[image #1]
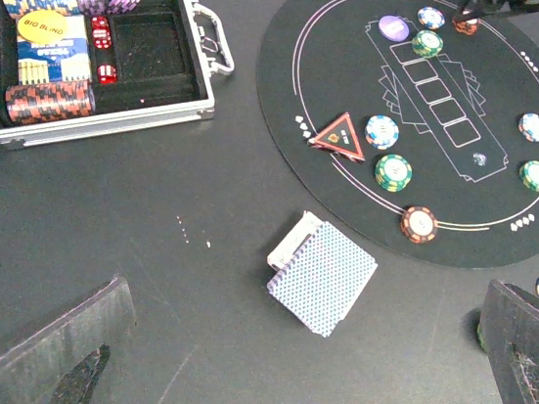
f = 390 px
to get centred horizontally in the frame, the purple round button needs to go left.
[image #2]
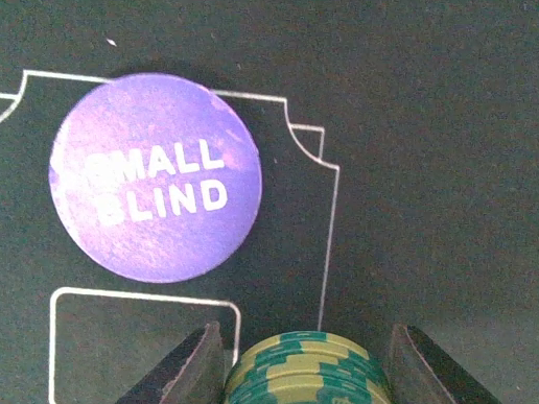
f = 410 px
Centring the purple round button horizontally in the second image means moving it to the right.
